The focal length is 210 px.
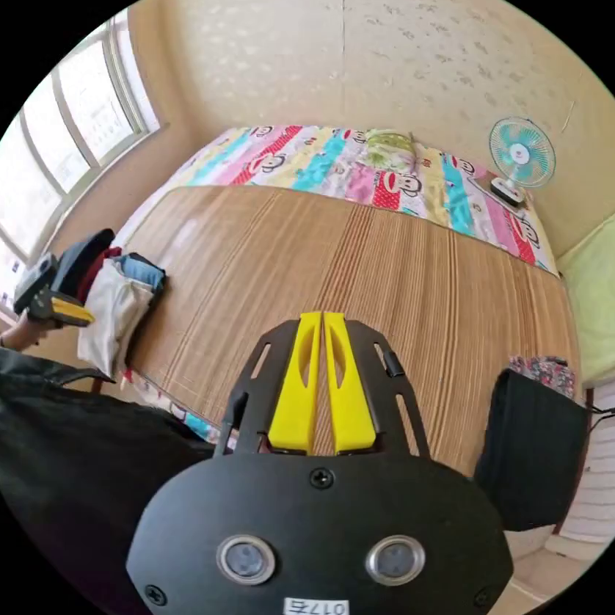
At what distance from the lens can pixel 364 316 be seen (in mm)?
435

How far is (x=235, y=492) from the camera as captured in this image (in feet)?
0.13

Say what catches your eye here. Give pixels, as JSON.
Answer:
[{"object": "bare bamboo mat", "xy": [351, 283]}, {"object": "black pants", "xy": [530, 449]}]

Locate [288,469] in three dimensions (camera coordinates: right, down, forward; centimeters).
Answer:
(-0.6, 4.3, 4.5)

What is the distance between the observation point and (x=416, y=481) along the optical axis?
0.04 metres

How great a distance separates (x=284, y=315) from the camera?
47.3cm

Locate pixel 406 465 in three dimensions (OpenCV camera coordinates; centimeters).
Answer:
(2.6, 4.3, 4.2)

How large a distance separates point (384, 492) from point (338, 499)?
12mm

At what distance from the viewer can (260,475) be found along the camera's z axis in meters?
0.04

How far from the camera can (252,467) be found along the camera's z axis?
4.5 cm

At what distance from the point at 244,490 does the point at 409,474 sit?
0.04m

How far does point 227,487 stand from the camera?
0.04 metres

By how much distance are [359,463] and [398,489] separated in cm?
1.3

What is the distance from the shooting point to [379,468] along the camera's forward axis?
4.3cm
